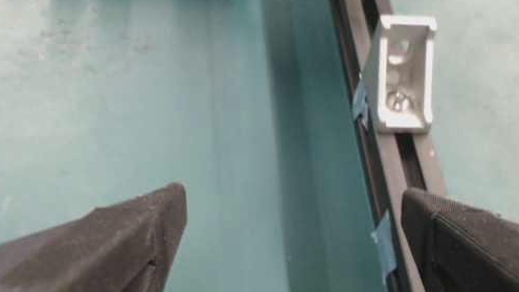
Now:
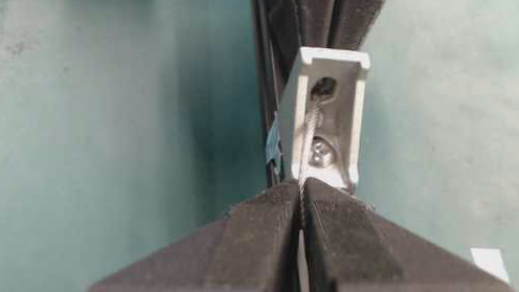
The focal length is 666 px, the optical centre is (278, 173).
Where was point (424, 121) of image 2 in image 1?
[482, 91]
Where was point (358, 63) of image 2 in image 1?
[427, 26]
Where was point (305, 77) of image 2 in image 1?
[385, 40]
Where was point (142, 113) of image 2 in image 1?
[246, 93]
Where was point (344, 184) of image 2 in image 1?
[421, 125]
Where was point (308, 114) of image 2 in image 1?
[387, 72]
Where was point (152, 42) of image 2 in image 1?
[248, 39]
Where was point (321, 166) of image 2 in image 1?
[401, 112]
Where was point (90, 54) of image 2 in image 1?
[199, 50]
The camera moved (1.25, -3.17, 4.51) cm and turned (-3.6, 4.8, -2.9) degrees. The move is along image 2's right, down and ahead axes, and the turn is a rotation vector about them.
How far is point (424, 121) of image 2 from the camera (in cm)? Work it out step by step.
Same point in image 1: (482, 91)
Lens distortion: small
With the camera's turn undone = (482, 91) rotated by (3.6, -4.8, 2.9) degrees = (429, 59)
Disparity in y = 59 - 121 = -62 px
Pixels from centre = 59 - 173 = -114 px
Depth = (focal length * move down - pixels from centre * move ahead) / disparity = (666 * (-3.17) - (-114) * 4.51) / (-62) = (-2111.22 - (-514.14)) / (-62) = -1597.08 / (-62) = 25.8 cm
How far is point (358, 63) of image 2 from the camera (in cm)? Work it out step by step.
Same point in image 1: (427, 26)
Lens distortion: small
With the camera's turn undone = (427, 26) rotated by (3.6, -4.8, 2.9) degrees = (379, -10)
Disparity in y = -10 - 63 = -73 px
Pixels from centre = -10 - 173 = -183 px
Depth = (focal length * move down - pixels from centre * move ahead) / disparity = (666 * (-3.17) - (-183) * 4.51) / (-73) = (-2111.22 - (-825.33)) / (-73) = -1285.89 / (-73) = 17.6 cm
